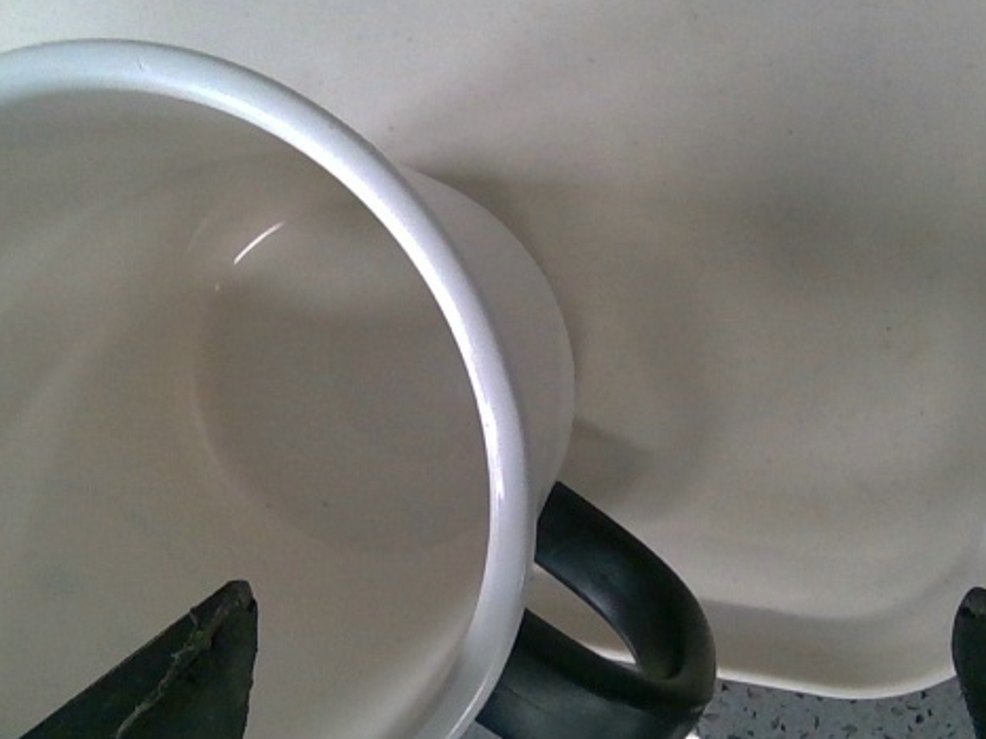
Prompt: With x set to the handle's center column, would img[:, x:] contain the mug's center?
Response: no

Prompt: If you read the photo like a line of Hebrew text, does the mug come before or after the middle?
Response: after

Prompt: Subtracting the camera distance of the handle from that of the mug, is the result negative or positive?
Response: positive

